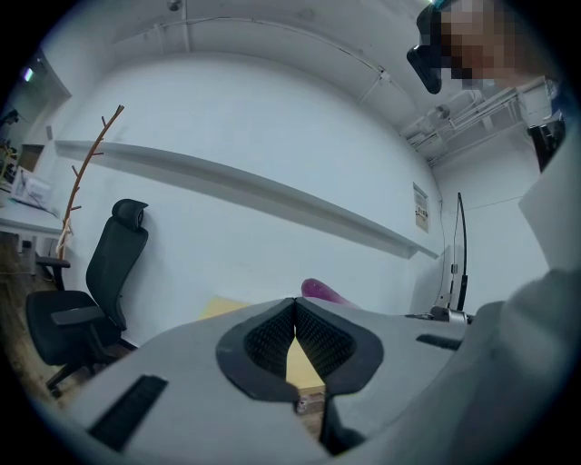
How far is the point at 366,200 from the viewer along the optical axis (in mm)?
1011

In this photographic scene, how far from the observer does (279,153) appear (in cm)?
83.9

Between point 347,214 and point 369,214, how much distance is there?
0.625 feet

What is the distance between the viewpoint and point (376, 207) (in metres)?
1.04

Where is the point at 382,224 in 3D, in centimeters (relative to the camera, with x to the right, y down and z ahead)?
(77.0, -5.9, 103.5)

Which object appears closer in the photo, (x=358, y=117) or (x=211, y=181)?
(x=211, y=181)

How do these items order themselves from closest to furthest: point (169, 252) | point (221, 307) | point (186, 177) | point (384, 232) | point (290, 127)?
point (221, 307) < point (169, 252) < point (186, 177) < point (290, 127) < point (384, 232)

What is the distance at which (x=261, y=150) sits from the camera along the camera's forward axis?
807mm

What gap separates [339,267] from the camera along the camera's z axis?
1.05 metres

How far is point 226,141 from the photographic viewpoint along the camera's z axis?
0.74 meters

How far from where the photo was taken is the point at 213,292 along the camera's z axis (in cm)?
76.6

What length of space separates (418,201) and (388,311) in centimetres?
138.1

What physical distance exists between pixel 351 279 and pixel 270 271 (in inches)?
27.32

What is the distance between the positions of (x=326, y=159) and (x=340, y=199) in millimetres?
329

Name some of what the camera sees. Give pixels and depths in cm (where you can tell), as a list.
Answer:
- long ledge (227,186): 87.8 cm
- office chair (85,299)

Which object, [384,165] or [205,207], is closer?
[205,207]

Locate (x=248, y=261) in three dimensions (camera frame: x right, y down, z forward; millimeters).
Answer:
(-282, 192, 860)

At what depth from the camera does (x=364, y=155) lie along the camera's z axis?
1.10 m
